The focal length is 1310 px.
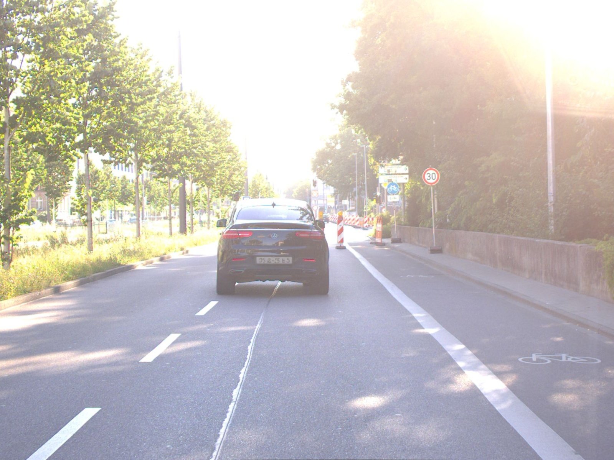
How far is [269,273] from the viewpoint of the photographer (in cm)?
2213

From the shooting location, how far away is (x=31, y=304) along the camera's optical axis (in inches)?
816

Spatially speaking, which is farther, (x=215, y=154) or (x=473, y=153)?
(x=215, y=154)

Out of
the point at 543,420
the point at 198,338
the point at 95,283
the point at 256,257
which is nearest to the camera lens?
the point at 543,420

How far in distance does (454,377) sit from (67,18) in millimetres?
16651

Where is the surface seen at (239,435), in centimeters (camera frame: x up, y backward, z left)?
(-138, -886, 45)

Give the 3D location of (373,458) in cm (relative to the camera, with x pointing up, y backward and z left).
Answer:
(-140, -808, -41)

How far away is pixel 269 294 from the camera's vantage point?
77.8 ft

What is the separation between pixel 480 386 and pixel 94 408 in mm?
3326

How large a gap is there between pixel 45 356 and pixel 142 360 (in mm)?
1059

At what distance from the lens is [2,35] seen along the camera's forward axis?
1010 inches

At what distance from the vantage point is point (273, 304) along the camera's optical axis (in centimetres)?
2126

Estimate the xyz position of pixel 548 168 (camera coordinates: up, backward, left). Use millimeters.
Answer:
(1440, -30734, -5676)

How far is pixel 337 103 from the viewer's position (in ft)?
205

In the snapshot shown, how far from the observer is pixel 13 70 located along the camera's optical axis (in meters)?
25.8

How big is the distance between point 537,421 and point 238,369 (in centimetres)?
390

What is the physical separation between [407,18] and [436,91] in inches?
471

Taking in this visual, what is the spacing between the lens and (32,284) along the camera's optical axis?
74.2ft

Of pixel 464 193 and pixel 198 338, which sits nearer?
pixel 198 338

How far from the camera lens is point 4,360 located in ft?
43.4

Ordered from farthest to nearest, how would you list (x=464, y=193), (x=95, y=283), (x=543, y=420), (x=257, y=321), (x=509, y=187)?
(x=464, y=193) → (x=509, y=187) → (x=95, y=283) → (x=257, y=321) → (x=543, y=420)

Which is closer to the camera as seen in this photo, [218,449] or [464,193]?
[218,449]

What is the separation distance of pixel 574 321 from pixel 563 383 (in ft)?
20.7
